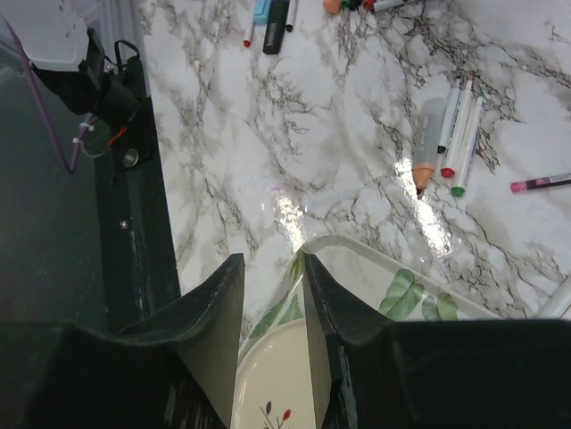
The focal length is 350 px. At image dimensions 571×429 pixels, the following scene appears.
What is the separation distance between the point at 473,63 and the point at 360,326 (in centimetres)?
39.2

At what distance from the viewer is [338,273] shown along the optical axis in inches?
14.41

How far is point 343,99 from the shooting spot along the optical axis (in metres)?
0.417

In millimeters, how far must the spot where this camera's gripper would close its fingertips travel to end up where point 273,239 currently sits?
259

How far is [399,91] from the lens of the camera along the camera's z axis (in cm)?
39.3

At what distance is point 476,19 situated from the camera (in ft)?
1.243

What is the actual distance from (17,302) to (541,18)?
2.587 feet

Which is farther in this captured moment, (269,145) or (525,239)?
(269,145)

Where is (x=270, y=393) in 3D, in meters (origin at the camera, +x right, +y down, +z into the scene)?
(-0.017, 0.179, 0.353)

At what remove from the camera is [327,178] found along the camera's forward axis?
401 millimetres

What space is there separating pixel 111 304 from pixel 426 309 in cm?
40.0

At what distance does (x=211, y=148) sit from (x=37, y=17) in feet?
0.741

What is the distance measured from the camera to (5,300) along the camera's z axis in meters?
0.558

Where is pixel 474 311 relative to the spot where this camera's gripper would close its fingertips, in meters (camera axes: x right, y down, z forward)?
(0.171, 0.064, 0.158)

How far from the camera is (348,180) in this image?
1.282ft

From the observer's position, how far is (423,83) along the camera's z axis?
38.4 centimetres

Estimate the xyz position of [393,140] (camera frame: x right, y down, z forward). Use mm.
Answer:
(115, -82, 382)

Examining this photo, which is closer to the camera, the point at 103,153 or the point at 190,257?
the point at 190,257

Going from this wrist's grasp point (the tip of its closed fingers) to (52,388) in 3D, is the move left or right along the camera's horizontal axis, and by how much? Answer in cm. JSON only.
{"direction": "left", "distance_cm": 1.7}

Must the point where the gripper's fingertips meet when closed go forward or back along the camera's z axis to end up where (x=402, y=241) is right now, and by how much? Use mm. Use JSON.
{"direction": "forward", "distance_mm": 204}

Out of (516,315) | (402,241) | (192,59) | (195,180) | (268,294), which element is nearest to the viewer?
(516,315)

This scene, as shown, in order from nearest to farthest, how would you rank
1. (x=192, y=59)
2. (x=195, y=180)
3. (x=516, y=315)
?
(x=516, y=315) < (x=195, y=180) < (x=192, y=59)

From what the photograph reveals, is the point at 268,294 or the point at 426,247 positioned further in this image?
the point at 268,294

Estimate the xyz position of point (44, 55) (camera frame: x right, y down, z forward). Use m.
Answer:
(-0.280, -0.184, 0.397)

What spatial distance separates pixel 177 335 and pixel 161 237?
42.7 centimetres

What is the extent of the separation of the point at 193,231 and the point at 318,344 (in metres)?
0.395

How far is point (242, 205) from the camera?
1.428ft
